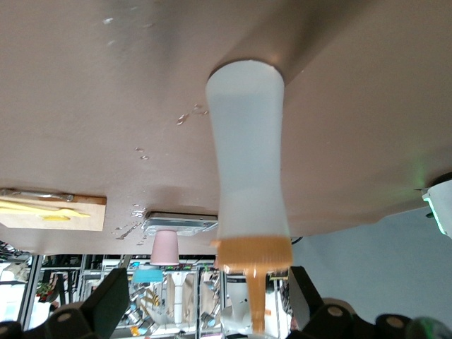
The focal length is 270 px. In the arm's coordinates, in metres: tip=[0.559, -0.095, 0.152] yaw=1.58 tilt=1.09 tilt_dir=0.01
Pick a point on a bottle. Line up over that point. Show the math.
Bottle: pixel (248, 183)
Spot straight below the gripper: (211, 61)
Gap right in the picture ~ 0.026 m
Gap up in the picture ~ -0.007 m
Picture right, in the arm's axes = (cos(yaw), sin(yaw)) = (cos(1.58), sin(1.58)) = (-0.009, 1.000)
Picture up, in the arm's axes = (-sin(yaw), cos(yaw)) = (-1.000, -0.009)
Move = gap right * picture right + gap up * picture up = 0.026 * (-0.009, 1.000) + (-0.007) * (-1.000, -0.009) = (0.007, 0.026) m
Target = tip + move = (0.559, -0.095) + (0.007, 0.026) = (0.566, -0.069) m
Distance to move = sqrt(0.007**2 + 0.026**2) = 0.027 m
Already lined up (within 0.02 m)? 0.027 >= 0.02, so no
